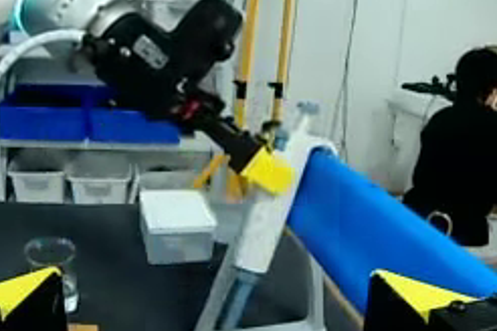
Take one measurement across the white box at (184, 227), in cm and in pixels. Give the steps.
True size ≈ 10.7 cm
Edges: (142, 227), (215, 227)
Size in the image = 215 − 142 = 73 px
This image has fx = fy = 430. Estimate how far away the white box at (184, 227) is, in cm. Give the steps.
Distance = focal length × true size / size in the image = 430 × 10.7 / 73 = 63.0 cm
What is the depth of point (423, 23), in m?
2.71
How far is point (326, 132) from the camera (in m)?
2.74
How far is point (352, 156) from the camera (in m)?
2.84
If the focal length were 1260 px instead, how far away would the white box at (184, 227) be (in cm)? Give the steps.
Distance = focal length × true size / size in the image = 1260 × 10.7 / 73 = 184.7 cm
